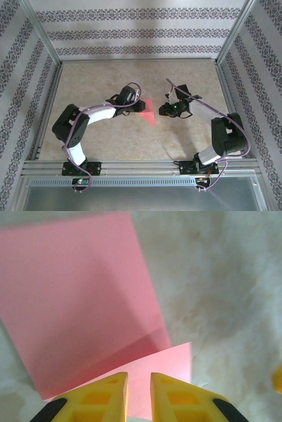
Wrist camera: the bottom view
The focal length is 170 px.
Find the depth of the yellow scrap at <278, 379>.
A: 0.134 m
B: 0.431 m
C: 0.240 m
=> A
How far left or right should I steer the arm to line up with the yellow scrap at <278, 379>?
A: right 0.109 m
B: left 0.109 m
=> A
